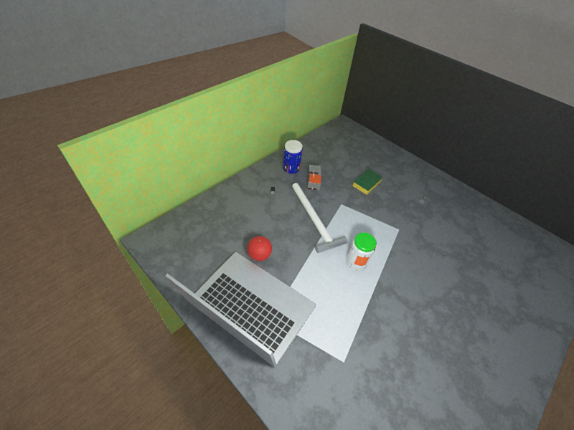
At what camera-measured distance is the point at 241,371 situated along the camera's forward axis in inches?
31.72

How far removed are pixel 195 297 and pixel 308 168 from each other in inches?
30.34

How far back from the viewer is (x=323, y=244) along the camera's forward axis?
41.05 inches

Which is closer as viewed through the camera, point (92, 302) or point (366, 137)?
point (366, 137)

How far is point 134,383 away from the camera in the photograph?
1564 mm

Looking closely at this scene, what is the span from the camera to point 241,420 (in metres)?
1.494

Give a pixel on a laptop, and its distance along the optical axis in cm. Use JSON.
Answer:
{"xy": [252, 307], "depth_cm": 90.3}

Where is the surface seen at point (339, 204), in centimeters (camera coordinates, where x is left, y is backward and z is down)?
(-19.7, -120.0, -3.9)

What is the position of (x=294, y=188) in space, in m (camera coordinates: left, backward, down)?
(-0.029, -1.214, -0.100)

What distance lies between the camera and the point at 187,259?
1005mm

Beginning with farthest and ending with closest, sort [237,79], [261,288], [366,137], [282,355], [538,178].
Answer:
[366,137] > [538,178] > [237,79] > [261,288] > [282,355]

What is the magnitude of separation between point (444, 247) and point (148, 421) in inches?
59.22

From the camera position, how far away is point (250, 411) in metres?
1.520

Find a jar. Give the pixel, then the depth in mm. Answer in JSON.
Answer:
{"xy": [292, 156], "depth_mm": 1216}

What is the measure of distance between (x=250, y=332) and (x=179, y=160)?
0.593m

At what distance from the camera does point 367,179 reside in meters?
1.259

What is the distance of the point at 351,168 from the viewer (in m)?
1.340

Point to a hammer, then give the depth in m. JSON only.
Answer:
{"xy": [318, 224], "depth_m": 1.099}

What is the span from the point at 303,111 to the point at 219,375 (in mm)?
1355

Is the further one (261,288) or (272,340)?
(261,288)
